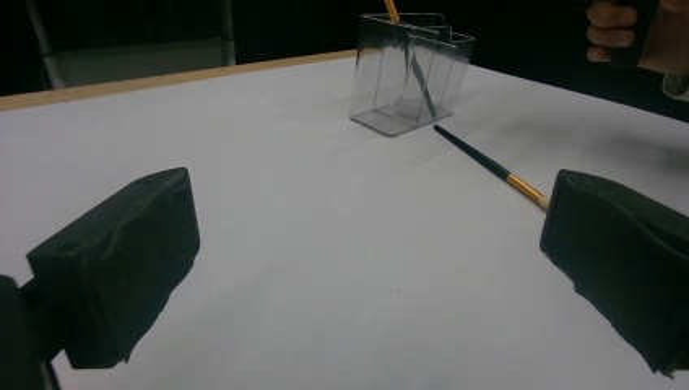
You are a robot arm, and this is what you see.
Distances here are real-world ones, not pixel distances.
A straight line from the point at 403,156 to the point at 589,286 would be twenty-five centimetres long.
In this image, the depth of the point at 332,134 is roughly thirty-four centimetres.
From the viewpoint of this photo, the point at 626,28 is thirty-three centimetres away.
